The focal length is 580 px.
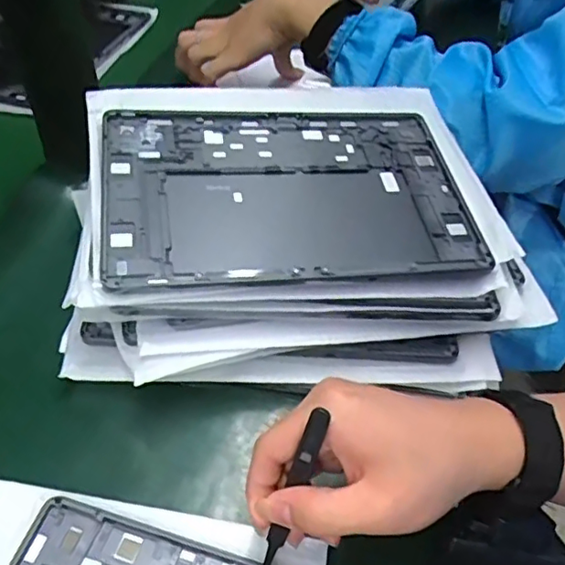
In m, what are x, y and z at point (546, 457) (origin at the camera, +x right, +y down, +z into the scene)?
(0.131, 0.087, 0.290)

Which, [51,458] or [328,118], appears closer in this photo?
[51,458]

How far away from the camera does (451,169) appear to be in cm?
45.6

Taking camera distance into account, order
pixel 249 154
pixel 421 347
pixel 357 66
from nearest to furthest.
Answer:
1. pixel 421 347
2. pixel 249 154
3. pixel 357 66

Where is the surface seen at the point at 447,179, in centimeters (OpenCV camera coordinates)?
(12.7, -7.9, 44.9)

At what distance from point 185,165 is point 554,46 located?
1.060ft

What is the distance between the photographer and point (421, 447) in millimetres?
273

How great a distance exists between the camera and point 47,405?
38.2 centimetres

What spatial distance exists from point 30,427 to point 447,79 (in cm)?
43.7

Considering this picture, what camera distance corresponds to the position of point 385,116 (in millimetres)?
485

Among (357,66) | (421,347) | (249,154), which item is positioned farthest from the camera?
(357,66)

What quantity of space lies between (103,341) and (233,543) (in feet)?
0.498

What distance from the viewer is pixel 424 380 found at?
1.292ft

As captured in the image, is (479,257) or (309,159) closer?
(479,257)

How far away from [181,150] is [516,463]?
0.301 meters

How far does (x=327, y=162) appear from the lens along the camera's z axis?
0.446 metres

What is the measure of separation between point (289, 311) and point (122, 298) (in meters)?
0.103

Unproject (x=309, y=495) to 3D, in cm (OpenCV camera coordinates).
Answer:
(1.2, 9.9, 27.0)

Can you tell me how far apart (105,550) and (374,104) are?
1.249 feet

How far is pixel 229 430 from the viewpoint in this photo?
0.373 meters

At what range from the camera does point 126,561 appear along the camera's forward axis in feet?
1.021

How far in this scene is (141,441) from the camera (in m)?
0.364

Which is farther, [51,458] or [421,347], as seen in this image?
[421,347]
